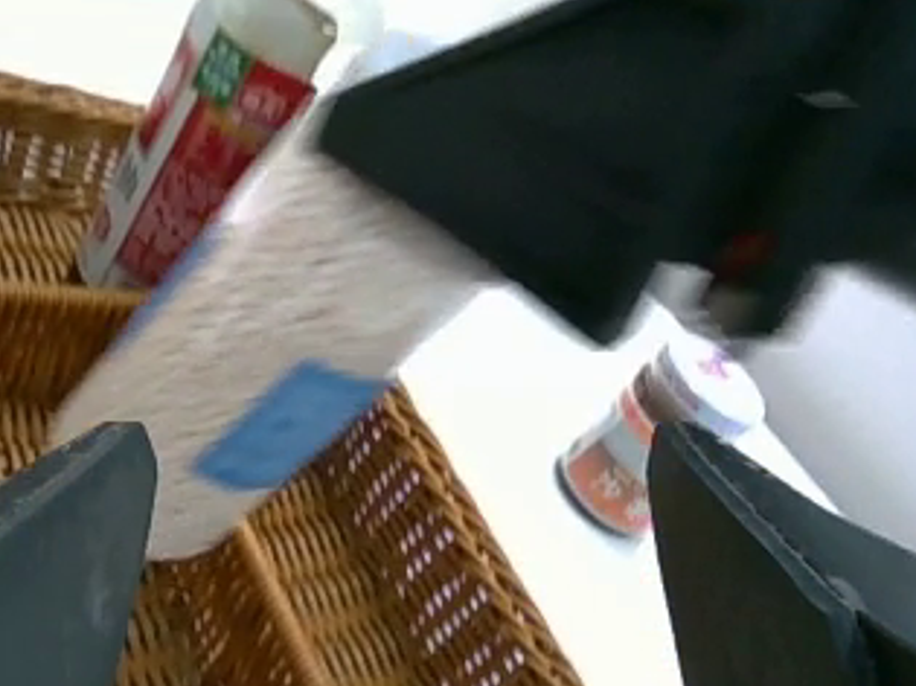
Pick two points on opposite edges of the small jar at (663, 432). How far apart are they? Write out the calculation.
True span ≈ 10.9 cm
Edge pixels: (583, 513), (735, 361)
Apparent span = √((735 - 583)² + (513 - 361)²) = 215 px
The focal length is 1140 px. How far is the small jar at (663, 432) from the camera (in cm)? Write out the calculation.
Depth = focal length × true span / apparent span = 1140 × 10.9 / 215 = 57.8 cm
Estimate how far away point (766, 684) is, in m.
0.098
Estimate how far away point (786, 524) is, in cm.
10.3
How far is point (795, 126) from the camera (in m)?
0.187
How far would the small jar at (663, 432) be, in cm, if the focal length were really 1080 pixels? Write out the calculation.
Depth = focal length × true span / apparent span = 1080 × 10.9 / 215 = 54.8 cm
